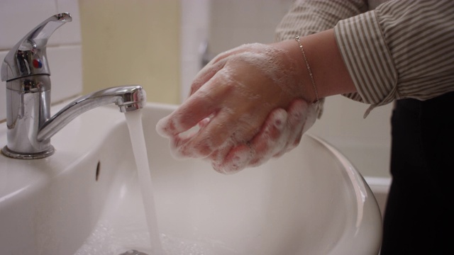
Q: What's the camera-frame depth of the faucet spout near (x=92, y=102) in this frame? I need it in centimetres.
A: 42.4 cm
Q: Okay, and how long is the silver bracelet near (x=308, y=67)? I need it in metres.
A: 0.062 m
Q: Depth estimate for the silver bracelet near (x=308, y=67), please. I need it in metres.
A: 0.396 m
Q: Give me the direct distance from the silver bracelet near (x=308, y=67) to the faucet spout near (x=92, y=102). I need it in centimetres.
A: 20.1 cm
